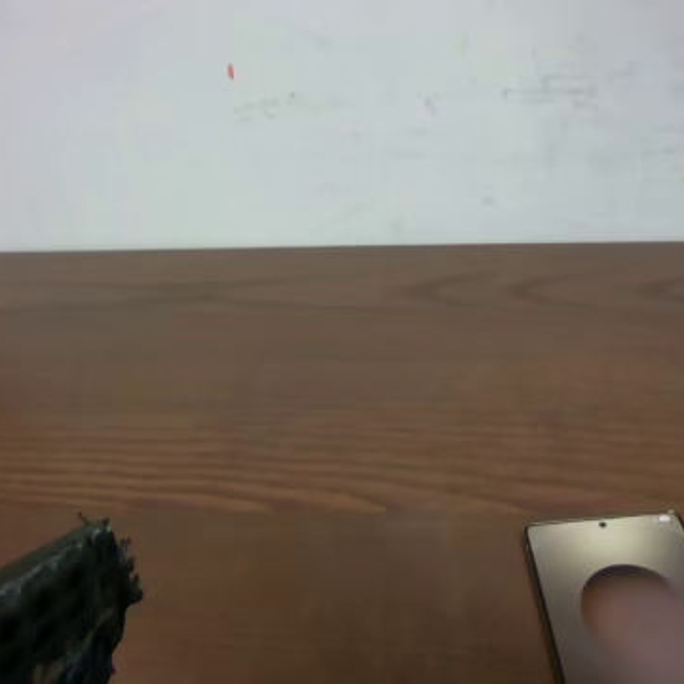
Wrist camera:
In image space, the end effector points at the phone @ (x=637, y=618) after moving down.
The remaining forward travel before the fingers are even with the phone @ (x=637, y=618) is 4.5 inches.
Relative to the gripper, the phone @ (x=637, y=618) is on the right.
